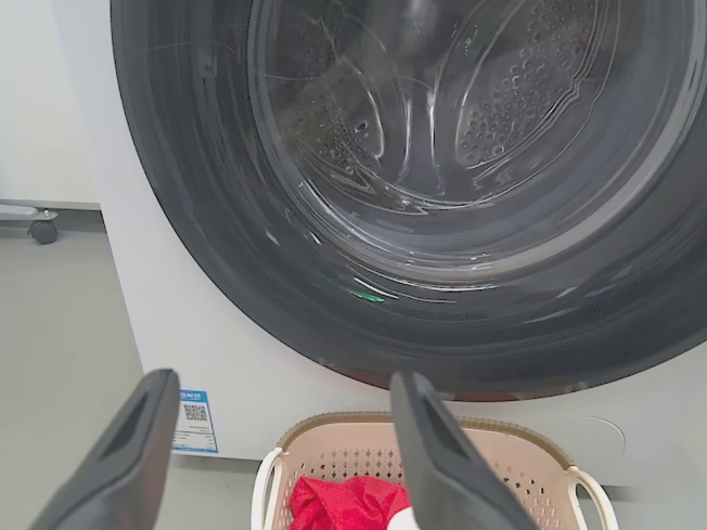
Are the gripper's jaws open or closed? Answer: Open
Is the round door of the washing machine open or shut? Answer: Shut
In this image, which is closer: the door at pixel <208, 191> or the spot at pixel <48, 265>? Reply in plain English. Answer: The door at pixel <208, 191>, by the look of it.
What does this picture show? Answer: A gripper is held in front of a white front-loading washing machine with a dark round door, above a pink basket with red fabric in it.
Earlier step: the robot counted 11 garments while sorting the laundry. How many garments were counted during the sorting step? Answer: 11 garments
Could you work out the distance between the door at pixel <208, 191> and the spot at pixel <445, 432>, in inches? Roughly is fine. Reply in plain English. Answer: ~14 in
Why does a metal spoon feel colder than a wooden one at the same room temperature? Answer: Metal conducts heat away from your hand faster than wood does.
